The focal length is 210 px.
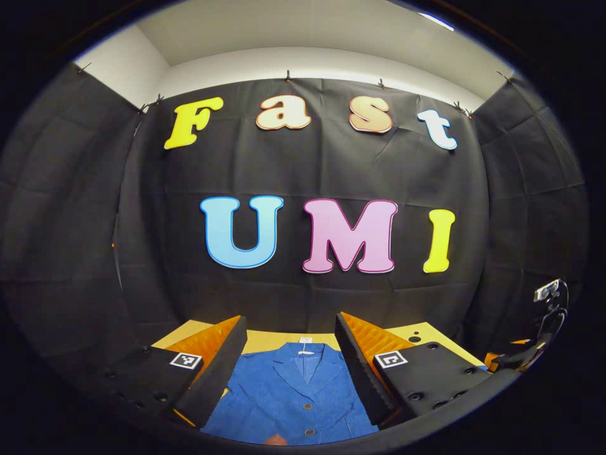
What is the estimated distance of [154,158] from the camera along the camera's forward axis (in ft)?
2.498

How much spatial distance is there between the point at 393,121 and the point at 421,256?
72.0cm

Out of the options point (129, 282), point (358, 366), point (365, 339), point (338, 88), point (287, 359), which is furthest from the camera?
point (338, 88)

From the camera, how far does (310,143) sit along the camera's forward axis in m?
0.771

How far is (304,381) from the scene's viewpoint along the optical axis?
1.355 feet

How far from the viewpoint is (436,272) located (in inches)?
29.61

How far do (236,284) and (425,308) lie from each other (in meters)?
0.865

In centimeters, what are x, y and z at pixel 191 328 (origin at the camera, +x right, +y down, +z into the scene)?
(-50.2, 52.5, 71.3)

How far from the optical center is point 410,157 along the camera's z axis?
75.9cm

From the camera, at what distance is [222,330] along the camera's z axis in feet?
0.352

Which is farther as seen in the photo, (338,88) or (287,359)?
(338,88)

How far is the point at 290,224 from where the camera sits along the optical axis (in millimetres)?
756

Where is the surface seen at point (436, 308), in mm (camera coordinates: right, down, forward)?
(656, 435, 747)

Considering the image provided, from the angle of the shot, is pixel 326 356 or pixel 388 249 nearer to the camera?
pixel 326 356

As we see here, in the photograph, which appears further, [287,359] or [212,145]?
[212,145]

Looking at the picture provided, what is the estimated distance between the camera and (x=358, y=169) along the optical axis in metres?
0.754

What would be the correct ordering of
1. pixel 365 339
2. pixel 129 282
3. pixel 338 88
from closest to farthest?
1. pixel 365 339
2. pixel 129 282
3. pixel 338 88

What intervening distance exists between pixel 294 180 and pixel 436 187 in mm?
640

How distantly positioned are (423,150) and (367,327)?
96.0 cm

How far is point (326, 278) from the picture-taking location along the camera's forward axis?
761 millimetres

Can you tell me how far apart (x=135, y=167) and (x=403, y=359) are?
121.6cm

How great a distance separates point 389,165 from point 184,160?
0.900m

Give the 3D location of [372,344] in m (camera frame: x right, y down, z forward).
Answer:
(0.040, 0.073, 0.090)
